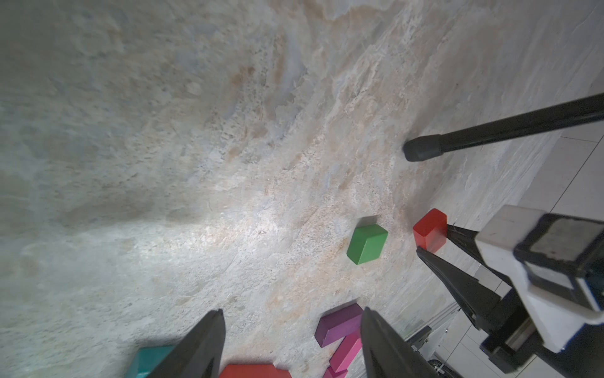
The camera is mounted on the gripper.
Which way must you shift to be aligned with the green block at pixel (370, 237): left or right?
Easy: right.

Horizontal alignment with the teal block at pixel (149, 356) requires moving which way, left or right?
It's left for the teal block at pixel (149, 356).

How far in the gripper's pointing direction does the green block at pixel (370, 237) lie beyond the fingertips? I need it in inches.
3 inches along the approach axis.

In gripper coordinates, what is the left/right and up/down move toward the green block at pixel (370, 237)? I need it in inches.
It's 3 inches right and 1 inch down in the gripper's frame.

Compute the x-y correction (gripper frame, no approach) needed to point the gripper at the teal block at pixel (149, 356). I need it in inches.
The sideways and vertical offset from the gripper's axis to the teal block at pixel (149, 356) is 3 inches left and 2 inches down.

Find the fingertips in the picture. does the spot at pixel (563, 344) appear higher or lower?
The spot at pixel (563, 344) is lower in the picture.

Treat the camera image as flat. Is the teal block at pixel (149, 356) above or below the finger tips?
In the camera image, the teal block at pixel (149, 356) is below the finger tips.

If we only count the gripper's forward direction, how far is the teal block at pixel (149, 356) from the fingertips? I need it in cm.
1 centimetre along the approach axis.

